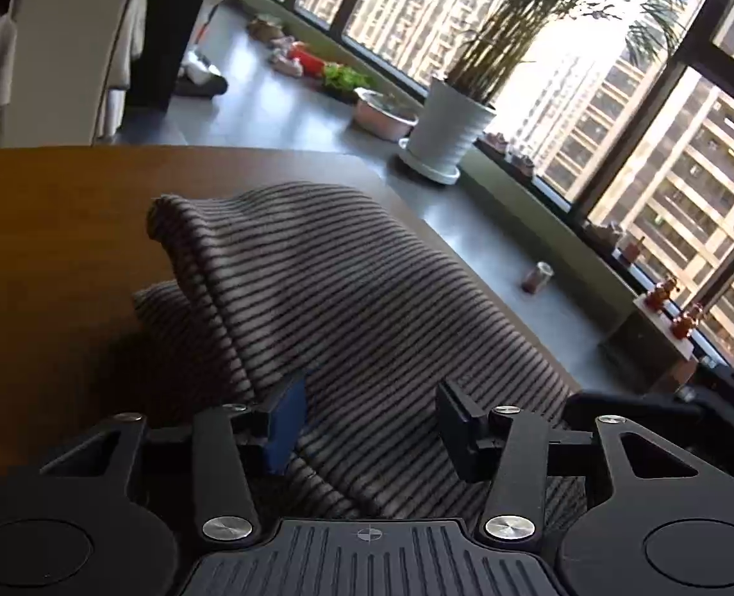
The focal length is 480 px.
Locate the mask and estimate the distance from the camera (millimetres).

I'd need a view that shows the mask, and this one doesn't.

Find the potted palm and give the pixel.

(456,126)

